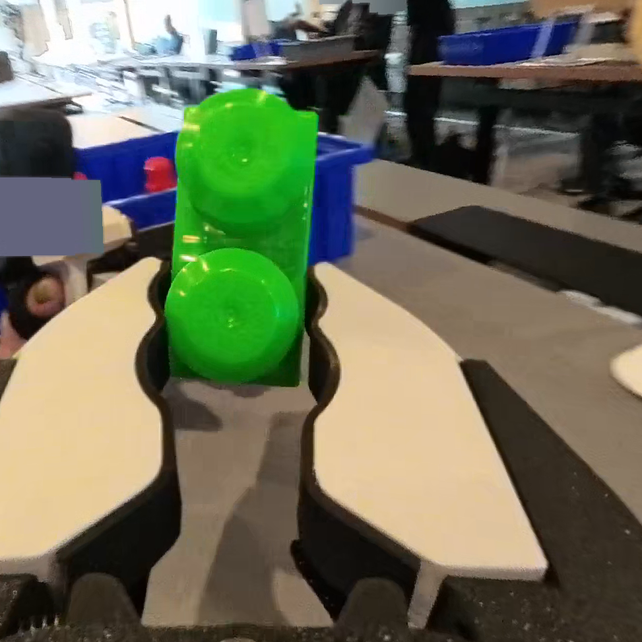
Is it the case that the surface at (635, 404) is closer to the camera than the surface at (528, 136)?
[A] Yes
[B] No
A
Which one is more distant from the lens: the surface at (412, 619) or the surface at (627, 111)?
[A] the surface at (627, 111)
[B] the surface at (412, 619)
A
Along the viewing direction, how far away is the surface at (577, 635)?
[A] 0.235 m
[B] 0.031 m
[C] 0.120 m
[D] 0.061 m
D
